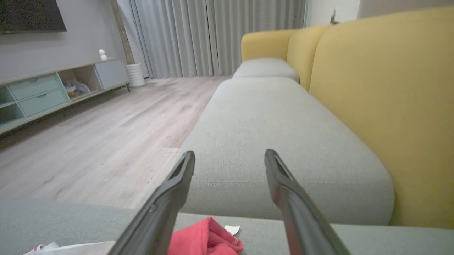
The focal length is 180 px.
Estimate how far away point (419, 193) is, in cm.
35.6
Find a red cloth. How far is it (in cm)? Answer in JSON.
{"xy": [204, 239], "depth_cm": 17.0}
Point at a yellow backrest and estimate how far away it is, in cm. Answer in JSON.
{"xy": [382, 81], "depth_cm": 48.9}
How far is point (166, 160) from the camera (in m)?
1.06
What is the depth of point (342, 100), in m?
0.73
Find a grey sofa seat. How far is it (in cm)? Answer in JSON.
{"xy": [262, 115], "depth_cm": 63.6}
